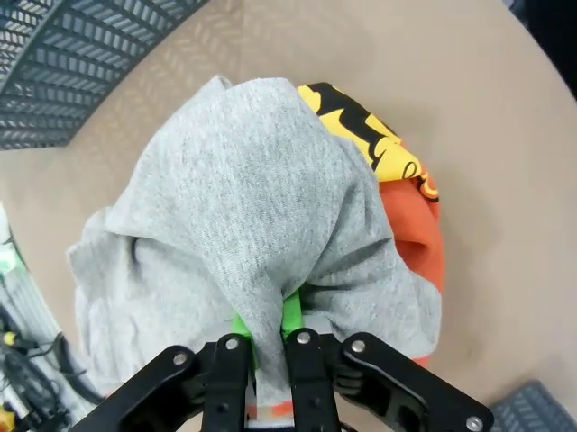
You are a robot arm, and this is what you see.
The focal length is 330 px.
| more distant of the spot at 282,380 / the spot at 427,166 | The spot at 427,166 |
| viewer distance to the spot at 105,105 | 11.1 inches |
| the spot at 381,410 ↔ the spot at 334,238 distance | 2.6 inches |
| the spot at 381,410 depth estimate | 3.6 inches |
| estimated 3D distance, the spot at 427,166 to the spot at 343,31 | 4.9 inches |
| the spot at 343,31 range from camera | 8.9 inches |
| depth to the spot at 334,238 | 5.0 inches |
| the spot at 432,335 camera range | 5.4 inches |
